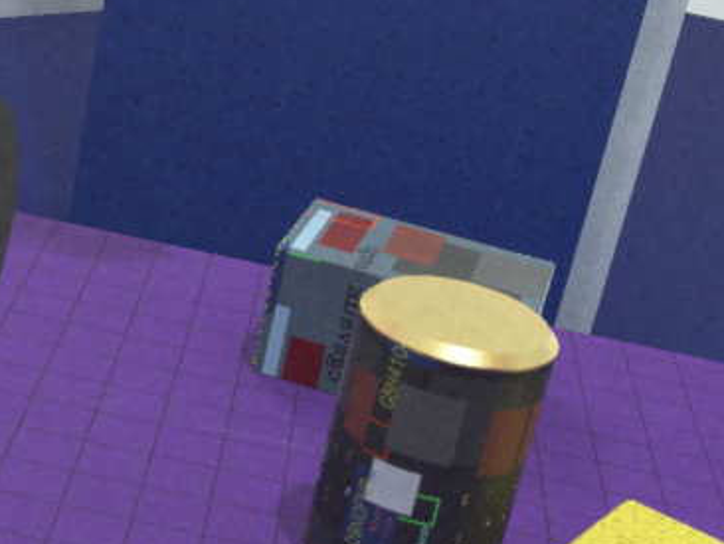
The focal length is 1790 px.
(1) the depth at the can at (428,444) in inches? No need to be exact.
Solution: Approximately 25 inches
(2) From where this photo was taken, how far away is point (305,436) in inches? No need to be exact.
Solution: Approximately 31 inches
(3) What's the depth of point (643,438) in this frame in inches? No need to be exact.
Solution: Approximately 34 inches
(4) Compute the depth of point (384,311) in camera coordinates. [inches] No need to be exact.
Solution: Approximately 25 inches
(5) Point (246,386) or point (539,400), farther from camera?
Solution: Point (246,386)
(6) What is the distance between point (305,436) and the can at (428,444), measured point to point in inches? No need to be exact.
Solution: Approximately 6 inches
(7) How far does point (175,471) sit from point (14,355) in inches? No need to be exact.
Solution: Approximately 4 inches
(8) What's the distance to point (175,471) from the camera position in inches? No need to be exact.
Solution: Approximately 29 inches
